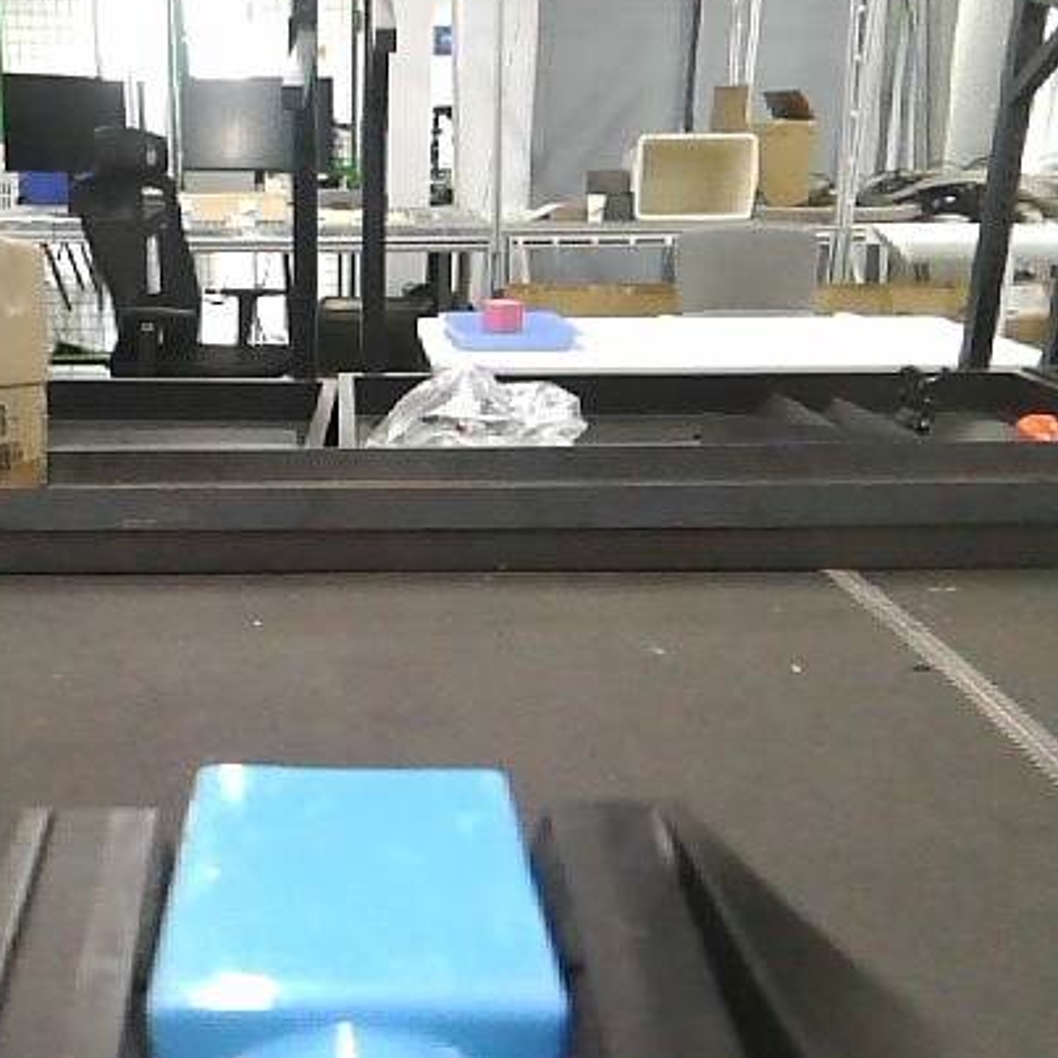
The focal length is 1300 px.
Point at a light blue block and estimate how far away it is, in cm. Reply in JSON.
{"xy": [353, 935], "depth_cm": 8.7}
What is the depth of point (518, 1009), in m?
0.081
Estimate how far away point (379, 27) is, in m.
1.730
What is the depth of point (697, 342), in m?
2.318
